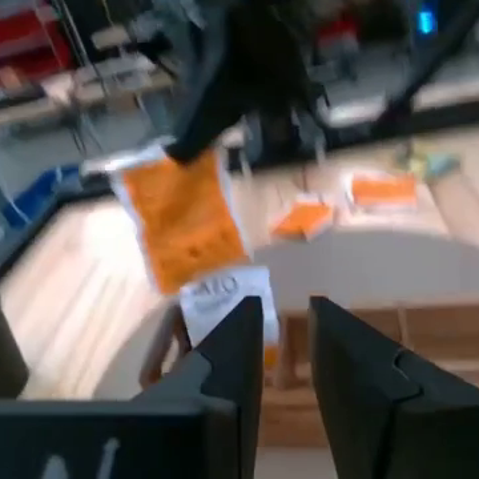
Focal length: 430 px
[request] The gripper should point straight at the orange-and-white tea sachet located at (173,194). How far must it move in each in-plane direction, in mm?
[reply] 49 mm left, then 2 mm up
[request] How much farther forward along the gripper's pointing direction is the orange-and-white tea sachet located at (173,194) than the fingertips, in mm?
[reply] 125 mm
